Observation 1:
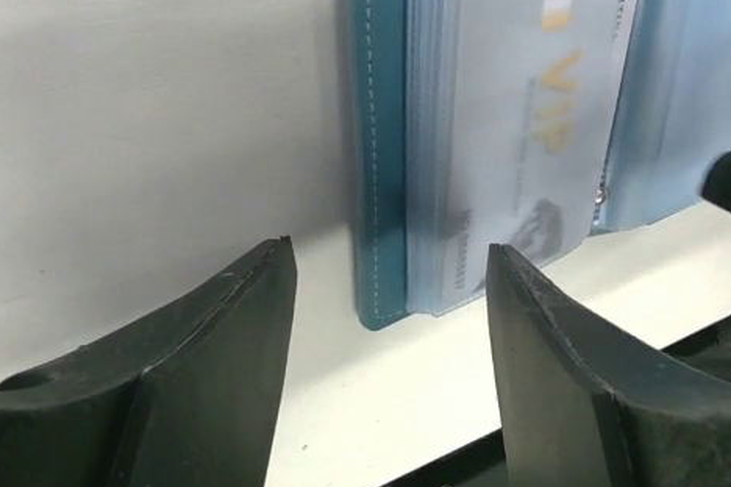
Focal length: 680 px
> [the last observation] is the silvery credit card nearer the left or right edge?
right
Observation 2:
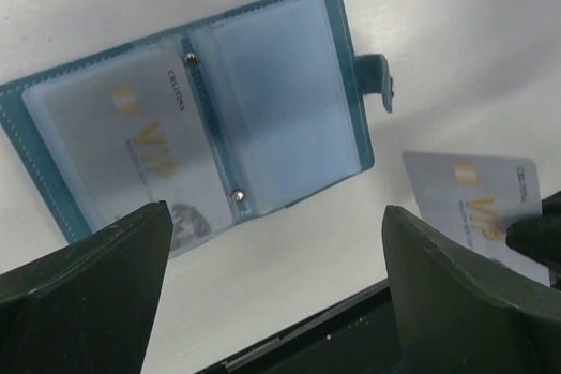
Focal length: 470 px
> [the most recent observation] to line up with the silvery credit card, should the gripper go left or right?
right
